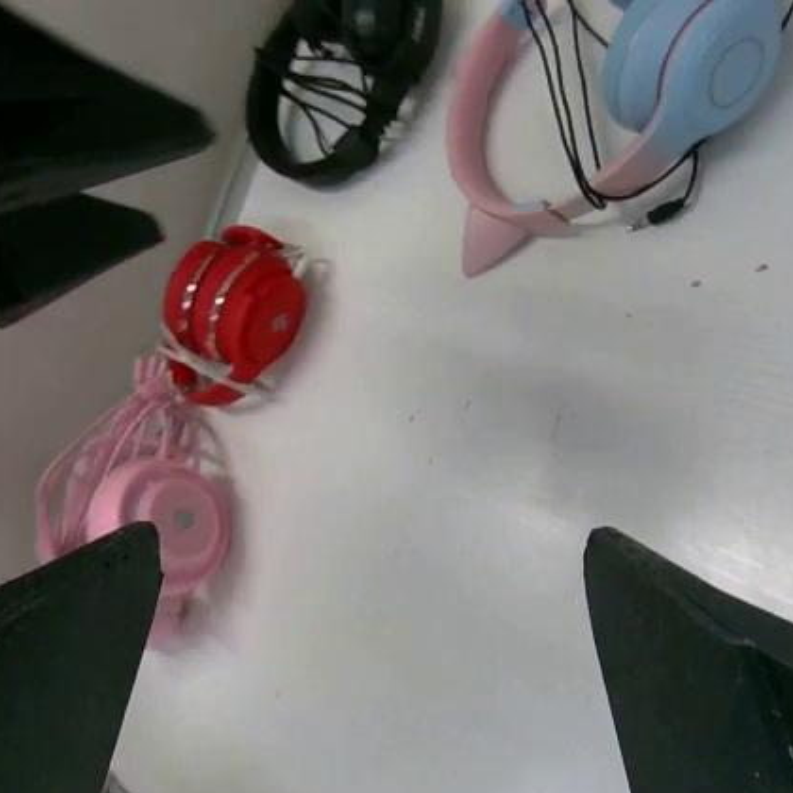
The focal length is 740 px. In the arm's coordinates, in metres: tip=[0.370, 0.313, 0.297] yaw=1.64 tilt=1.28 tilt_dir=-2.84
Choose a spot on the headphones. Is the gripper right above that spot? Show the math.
Headphones: at (690, 65)
Spot straight below the gripper: (735, 631)
Offset right in the image ≈ 0.036 m, after correcting for the viewing angle (in raw pixels, the point is left of the landing spot)
Offset up in the image ≈ 0.256 m
Image right, in the arm's axes = (cos(yaw), sin(yaw)) = (cos(1.64), sin(1.64)) = (-0.069, 0.998)
Image up, in the arm's axes = (-sin(yaw), cos(yaw)) = (-0.998, -0.069)
Move = offset right × image right + offset up × image up = 0.036 × (-0.069, 0.998) + 0.256 × (-0.998, -0.069) = (-0.258, 0.018) m
New position = tip + move = (0.370, 0.313) + (-0.258, 0.018) = (0.112, 0.331) m
Length of the move = √((-0.258)² + 0.018²) = 0.259 m
Lined up (within 0.02 m)? 0.259 ≥ 0.02, so no
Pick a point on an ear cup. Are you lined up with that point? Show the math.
Ear cup: at (631, 57)
Spot straight below the gripper: (735, 631)
Offset right in the image ≈ 0.011 m, after correcting for the viewing angle (in raw pixels, the point is left of the landing spot)
Offset up in the image ≈ 0.272 m
Image right, in the arm's axes = (cos(yaw), sin(yaw)) = (cos(1.64), sin(1.64)) = (-0.069, 0.998)
Image up, in the arm's axes = (-sin(yaw), cos(yaw)) = (-0.998, -0.069)
Move = offset right × image right + offset up × image up = 0.011 × (-0.069, 0.998) + 0.272 × (-0.998, -0.069) = (-0.272, -0.008) m
New position = tip + move = (0.370, 0.313) + (-0.272, -0.008) = (0.098, 0.305) m
Length of the move = √((-0.272)² + (-0.008)²) = 0.272 m
Lined up (within 0.02 m)? 0.272 ≥ 0.02, so no
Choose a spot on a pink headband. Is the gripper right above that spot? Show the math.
Pink headband: at (501, 225)
Spot straight below the gripper: (735, 631)
Offset right in the image ≈ -0.101 m
Offset up in the image ≈ 0.254 m
Image right, in the arm's axes = (cos(yaw), sin(yaw)) = (cos(1.64), sin(1.64)) = (-0.069, 0.998)
Image up, in the arm's axes = (-sin(yaw), cos(yaw)) = (-0.998, -0.069)
Move = offset right × image right + offset up × image up = -0.101 × (-0.069, 0.998) + 0.254 × (-0.998, -0.069) = (-0.247, -0.118) m
New position = tip + move = (0.370, 0.313) + (-0.247, -0.118) = (0.123, 0.195) m
Length of the move = √((-0.247)² + (-0.118)²) = 0.274 m
Lined up (within 0.02 m)? 0.274 ≥ 0.02, so no
